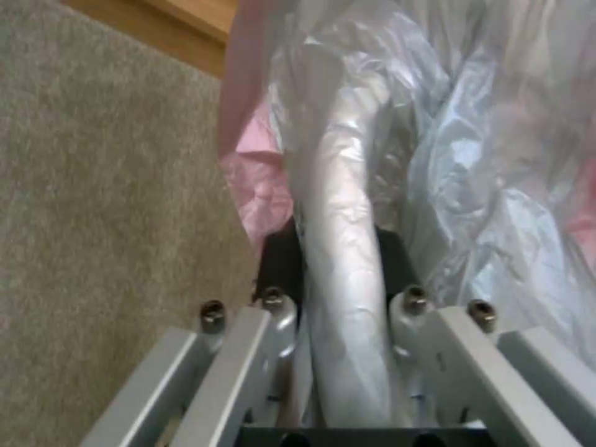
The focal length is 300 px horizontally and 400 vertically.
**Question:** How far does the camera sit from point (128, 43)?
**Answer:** 39.0 centimetres

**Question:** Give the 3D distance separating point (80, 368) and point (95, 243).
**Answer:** 9.1 centimetres

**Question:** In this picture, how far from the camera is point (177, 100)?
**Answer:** 39.6 centimetres

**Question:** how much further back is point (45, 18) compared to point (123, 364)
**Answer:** 6.7 centimetres

